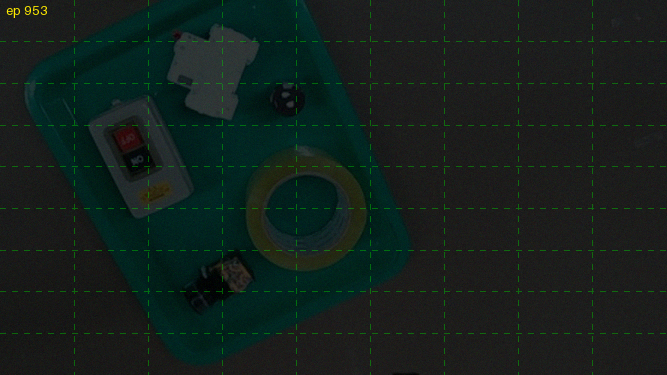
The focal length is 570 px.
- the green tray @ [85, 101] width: 26 cm
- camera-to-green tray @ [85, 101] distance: 52 cm
